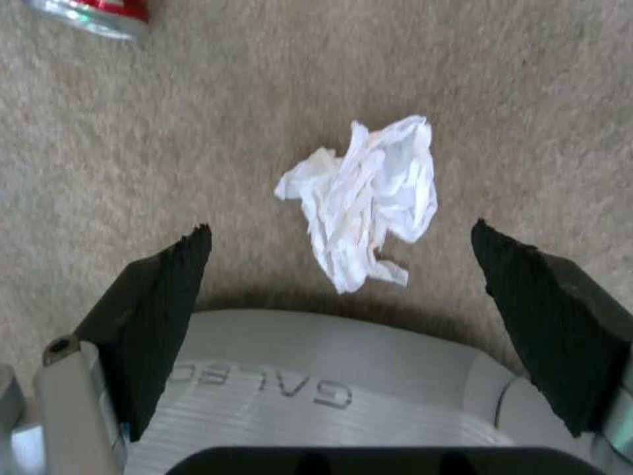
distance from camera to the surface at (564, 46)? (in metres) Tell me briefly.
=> Seen from the camera, the surface at (564, 46) lies at a depth of 0.148 metres.
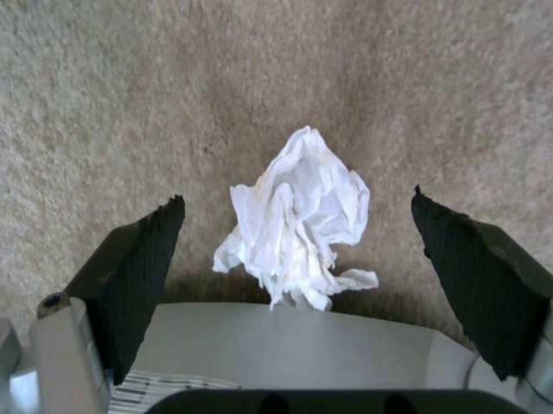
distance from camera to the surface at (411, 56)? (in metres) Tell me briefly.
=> Seen from the camera, the surface at (411, 56) lies at a depth of 0.124 metres.
